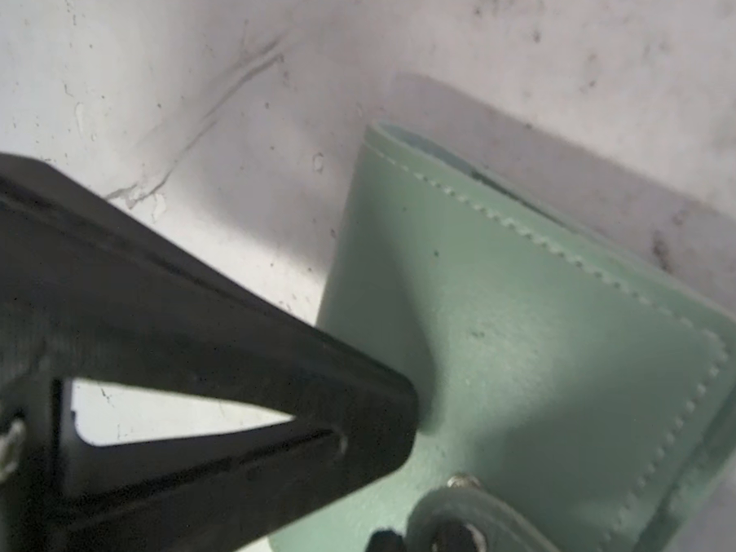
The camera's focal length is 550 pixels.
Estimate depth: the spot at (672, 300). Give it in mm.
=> Approximately 78 mm.
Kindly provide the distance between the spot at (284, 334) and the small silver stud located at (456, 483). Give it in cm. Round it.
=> Approximately 4 cm.
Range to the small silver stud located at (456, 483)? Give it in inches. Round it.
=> Approximately 4 in.
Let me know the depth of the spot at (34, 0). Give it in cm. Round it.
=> Approximately 21 cm.
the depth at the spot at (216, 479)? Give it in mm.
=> Approximately 98 mm.
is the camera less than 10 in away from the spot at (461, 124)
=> Yes.
